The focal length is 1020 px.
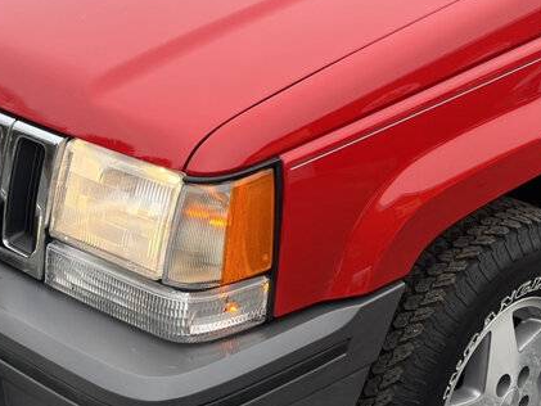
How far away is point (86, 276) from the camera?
184 centimetres

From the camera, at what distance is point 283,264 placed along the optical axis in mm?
1759

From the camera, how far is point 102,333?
181 centimetres

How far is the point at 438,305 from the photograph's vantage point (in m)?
1.97

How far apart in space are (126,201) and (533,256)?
0.86 m

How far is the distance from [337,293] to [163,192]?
1.19 ft

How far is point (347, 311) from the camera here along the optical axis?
1.83 metres

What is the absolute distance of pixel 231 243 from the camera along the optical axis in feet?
5.64

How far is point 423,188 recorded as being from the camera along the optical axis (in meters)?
1.86

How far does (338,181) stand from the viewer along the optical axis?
5.80 feet

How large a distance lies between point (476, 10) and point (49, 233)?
35.4 inches

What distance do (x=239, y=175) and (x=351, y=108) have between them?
0.78 ft

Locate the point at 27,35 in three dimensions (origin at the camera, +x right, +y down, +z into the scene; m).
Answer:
(-0.46, -0.32, 1.99)

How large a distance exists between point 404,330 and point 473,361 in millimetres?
298

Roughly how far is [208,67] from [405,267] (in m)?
0.52

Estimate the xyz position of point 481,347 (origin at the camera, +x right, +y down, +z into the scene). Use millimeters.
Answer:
(447, 305, 2166)

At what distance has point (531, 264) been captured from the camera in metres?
2.10

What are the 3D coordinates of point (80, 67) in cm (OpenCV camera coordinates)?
(-34, -24, 186)
